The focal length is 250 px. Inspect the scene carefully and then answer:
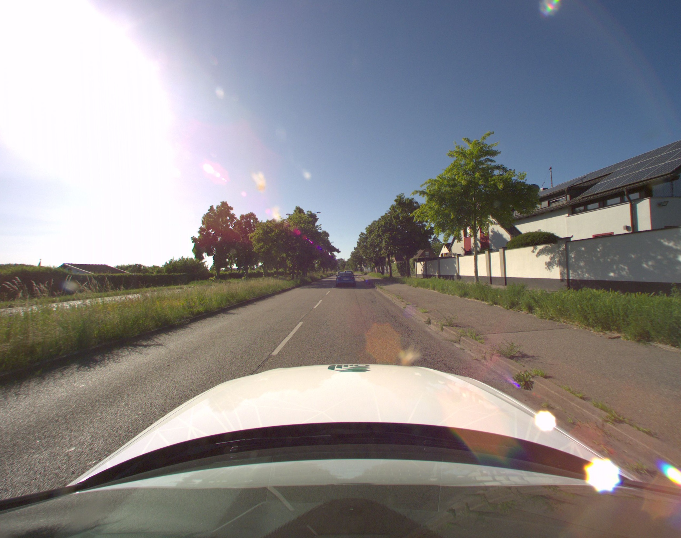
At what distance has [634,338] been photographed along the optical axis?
431 cm

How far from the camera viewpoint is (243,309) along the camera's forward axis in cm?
1123

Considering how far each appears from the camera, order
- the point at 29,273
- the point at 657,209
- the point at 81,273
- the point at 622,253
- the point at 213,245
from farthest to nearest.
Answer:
the point at 213,245, the point at 81,273, the point at 29,273, the point at 657,209, the point at 622,253

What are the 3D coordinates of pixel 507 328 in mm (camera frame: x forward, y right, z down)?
(5680, 3617, 1337)

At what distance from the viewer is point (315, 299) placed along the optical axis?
14.1 metres

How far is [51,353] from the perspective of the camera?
4.68m

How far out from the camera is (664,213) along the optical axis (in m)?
12.4

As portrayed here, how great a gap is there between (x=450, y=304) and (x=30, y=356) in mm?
10618

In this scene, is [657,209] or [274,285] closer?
[657,209]

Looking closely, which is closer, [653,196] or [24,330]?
[24,330]

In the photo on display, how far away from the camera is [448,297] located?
11.3 m

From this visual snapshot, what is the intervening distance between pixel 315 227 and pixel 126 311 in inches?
1098

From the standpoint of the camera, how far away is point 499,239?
21.5 m

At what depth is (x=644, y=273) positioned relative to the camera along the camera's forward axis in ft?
24.9

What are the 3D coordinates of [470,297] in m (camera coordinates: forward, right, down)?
(10.27, 5.05, 1.18)

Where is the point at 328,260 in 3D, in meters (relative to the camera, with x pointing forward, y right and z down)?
(76.75, -5.23, -1.94)

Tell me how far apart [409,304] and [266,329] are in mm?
5918

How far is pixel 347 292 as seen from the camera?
18.2m

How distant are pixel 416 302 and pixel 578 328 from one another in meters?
5.83

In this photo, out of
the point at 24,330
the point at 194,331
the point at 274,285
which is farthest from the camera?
the point at 274,285

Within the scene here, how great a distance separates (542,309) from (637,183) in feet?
41.4

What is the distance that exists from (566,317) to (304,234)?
2708 cm
